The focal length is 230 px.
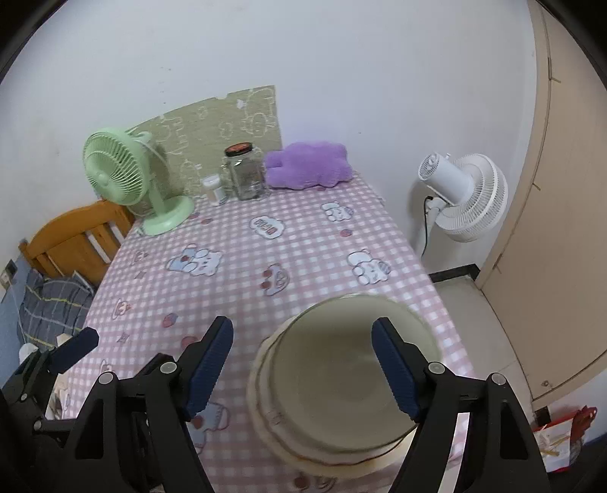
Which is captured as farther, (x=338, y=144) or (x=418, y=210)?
(x=418, y=210)

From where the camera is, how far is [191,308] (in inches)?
14.11

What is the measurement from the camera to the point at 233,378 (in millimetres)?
271

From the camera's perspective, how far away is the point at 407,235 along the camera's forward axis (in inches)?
35.39

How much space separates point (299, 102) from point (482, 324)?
1326 millimetres

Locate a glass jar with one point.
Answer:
(244, 174)

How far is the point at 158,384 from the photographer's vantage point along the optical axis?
0.06 m

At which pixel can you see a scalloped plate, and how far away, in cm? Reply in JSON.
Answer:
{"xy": [265, 417], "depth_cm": 19.2}

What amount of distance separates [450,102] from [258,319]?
0.84m

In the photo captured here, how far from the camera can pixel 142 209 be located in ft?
2.17

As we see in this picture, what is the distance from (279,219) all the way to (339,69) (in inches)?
17.51

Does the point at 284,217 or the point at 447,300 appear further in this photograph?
the point at 447,300

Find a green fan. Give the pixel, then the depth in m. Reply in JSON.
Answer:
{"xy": [121, 178], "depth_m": 0.373}

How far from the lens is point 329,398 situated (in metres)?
0.15

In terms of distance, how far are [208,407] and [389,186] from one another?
30.73 inches

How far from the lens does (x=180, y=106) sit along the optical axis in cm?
46.9

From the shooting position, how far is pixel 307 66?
0.45m

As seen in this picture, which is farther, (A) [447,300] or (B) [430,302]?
(A) [447,300]

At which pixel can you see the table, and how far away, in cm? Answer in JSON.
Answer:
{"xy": [242, 265], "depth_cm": 42.0}

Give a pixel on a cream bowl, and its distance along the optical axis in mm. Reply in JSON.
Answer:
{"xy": [356, 379], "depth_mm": 160}

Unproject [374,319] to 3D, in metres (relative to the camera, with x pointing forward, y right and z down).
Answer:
(0.183, 0.061, 0.049)

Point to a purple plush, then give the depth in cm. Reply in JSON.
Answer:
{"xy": [307, 165], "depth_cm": 55.5}

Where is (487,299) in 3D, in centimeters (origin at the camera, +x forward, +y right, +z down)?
(104.6, 109.9, 23.3)
